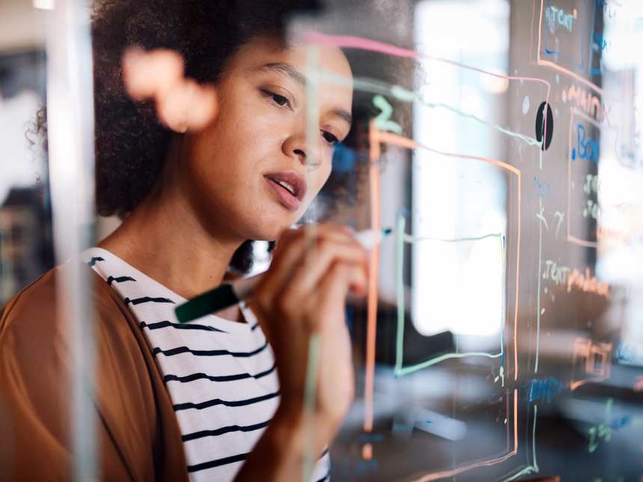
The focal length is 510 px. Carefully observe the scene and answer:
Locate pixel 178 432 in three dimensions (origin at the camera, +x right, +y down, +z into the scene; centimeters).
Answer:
(-12, 17, 44)

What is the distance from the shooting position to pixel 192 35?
44cm

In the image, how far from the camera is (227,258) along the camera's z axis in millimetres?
494

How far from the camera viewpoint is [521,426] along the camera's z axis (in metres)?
0.76

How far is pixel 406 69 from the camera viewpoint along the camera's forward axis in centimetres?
56

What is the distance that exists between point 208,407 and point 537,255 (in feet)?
1.79

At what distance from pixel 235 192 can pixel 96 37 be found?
17 cm

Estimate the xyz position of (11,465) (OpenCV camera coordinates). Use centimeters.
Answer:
(-22, 16, 34)

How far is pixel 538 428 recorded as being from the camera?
0.79 m

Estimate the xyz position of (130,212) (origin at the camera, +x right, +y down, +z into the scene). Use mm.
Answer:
(-168, -25, 440)

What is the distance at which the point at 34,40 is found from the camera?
14.3 inches

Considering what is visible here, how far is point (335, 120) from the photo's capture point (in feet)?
1.63

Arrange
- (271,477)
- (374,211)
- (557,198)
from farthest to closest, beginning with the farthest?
(557,198), (374,211), (271,477)

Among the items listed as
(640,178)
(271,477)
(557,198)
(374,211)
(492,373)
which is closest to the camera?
(271,477)

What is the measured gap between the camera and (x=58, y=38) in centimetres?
38

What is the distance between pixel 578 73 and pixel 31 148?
850 mm

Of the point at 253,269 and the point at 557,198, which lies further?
the point at 557,198

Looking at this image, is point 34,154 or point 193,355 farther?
point 193,355

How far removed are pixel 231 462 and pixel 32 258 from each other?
0.25 metres

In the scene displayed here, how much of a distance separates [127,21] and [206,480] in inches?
15.9

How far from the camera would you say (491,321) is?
27.0 inches

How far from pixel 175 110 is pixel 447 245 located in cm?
35

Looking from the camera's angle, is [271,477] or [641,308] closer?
[271,477]
